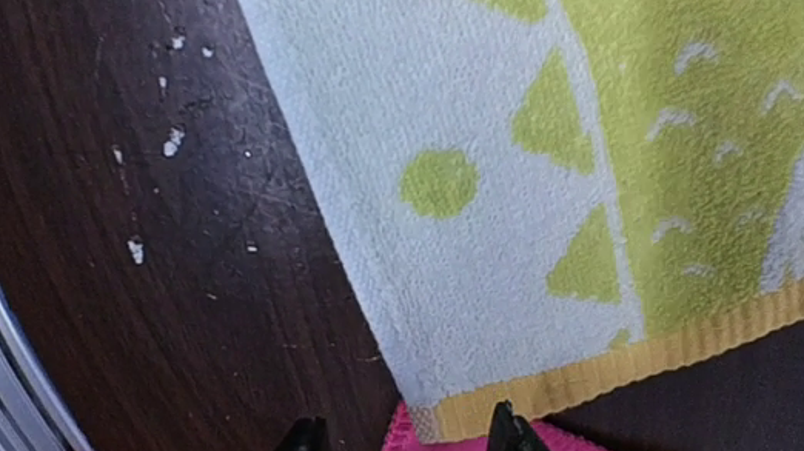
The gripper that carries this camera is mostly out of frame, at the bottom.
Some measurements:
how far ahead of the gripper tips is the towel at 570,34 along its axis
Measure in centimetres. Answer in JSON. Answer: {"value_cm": 3.1}
